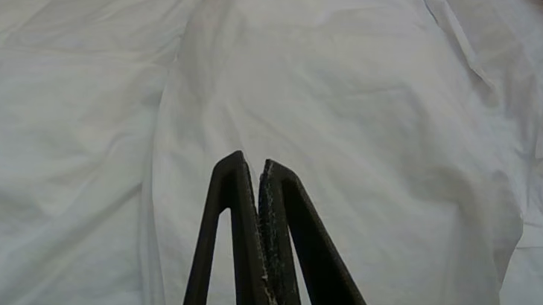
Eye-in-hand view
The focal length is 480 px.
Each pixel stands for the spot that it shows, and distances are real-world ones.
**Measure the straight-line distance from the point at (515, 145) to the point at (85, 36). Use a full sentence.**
A straight line from the point at (515, 145) to the point at (85, 36) would be 21.9 inches long.

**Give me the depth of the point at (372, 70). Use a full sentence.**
The estimated depth of the point at (372, 70) from the camera is 17.5 inches.

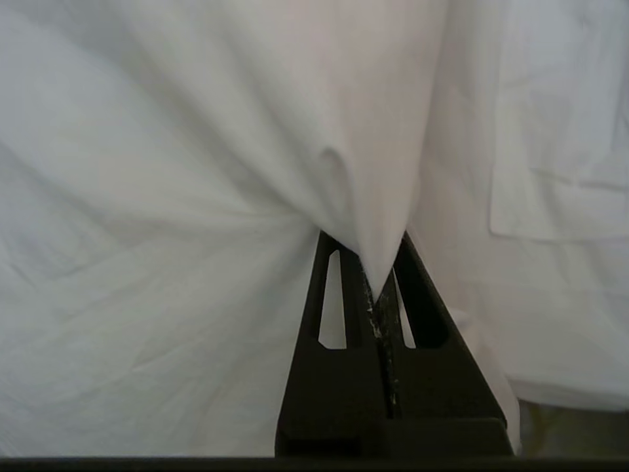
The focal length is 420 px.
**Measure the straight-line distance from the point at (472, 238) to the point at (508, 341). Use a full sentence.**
A straight line from the point at (472, 238) to the point at (508, 341) would be 2.3 inches long.

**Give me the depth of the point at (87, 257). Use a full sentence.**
The estimated depth of the point at (87, 257) from the camera is 8.6 inches.

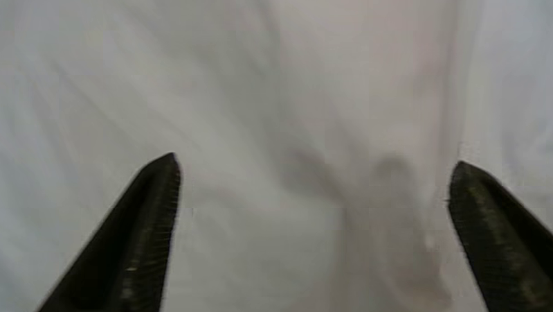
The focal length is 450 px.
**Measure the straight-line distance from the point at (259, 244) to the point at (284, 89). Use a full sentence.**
A straight line from the point at (259, 244) to the point at (284, 89) would be 3.1 inches long.

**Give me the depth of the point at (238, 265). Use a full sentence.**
The estimated depth of the point at (238, 265) from the camera is 9.2 inches.

